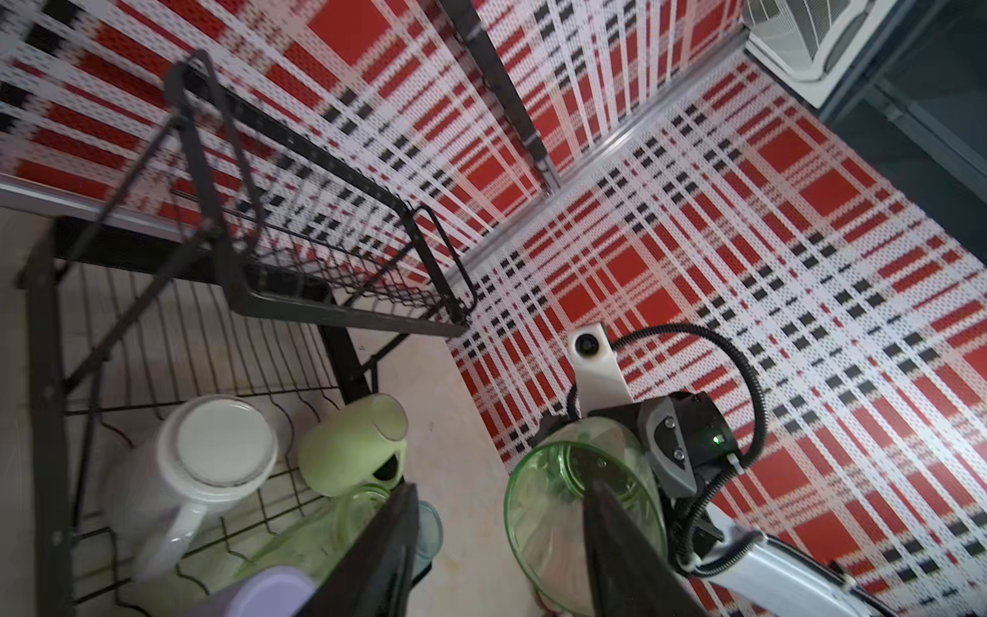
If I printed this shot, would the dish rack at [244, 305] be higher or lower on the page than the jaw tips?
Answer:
higher
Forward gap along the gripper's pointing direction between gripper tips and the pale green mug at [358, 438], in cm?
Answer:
21.6 centimetres
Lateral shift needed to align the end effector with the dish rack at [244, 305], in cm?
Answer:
left 14.4 centimetres
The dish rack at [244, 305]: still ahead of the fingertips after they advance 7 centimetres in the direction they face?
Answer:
yep
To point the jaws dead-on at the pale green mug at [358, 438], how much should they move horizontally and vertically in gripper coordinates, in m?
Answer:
left 0.151 metres / down 0.201 metres
